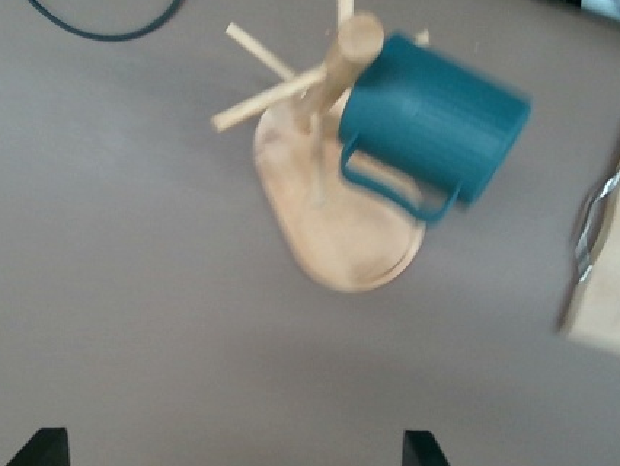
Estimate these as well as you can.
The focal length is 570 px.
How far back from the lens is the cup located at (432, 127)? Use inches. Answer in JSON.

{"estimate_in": 13.2}

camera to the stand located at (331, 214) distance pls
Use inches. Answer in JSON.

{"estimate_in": 22.7}

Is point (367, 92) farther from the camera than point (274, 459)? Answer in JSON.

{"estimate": false}

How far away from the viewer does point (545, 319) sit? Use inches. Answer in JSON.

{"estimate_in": 24.4}

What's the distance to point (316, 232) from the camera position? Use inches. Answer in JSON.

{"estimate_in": 22.7}

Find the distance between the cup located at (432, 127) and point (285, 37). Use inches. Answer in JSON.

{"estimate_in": 11.4}

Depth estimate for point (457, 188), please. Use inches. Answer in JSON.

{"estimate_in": 13.7}

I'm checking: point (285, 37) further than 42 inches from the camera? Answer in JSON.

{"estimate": false}

